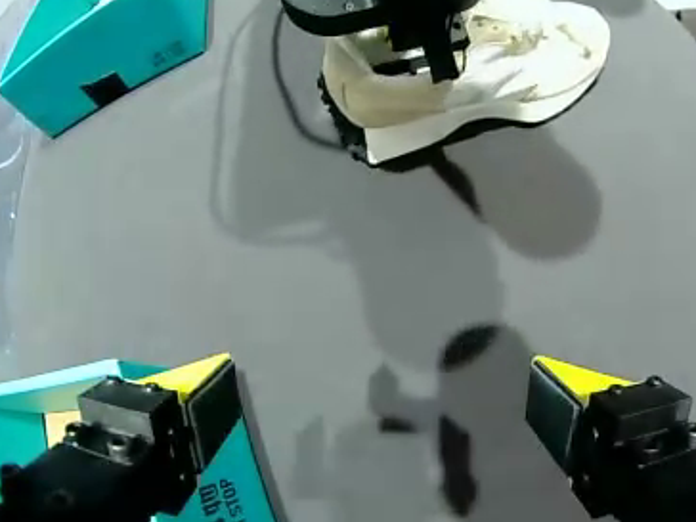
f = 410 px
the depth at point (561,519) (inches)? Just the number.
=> 9.2
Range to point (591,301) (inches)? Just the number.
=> 10.9
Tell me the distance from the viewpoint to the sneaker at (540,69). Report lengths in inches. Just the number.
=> 11.2
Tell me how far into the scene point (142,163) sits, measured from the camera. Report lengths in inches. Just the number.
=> 16.6
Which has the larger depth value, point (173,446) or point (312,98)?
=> point (312,98)
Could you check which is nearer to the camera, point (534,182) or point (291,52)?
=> point (534,182)
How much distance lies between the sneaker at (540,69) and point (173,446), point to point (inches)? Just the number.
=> 13.8
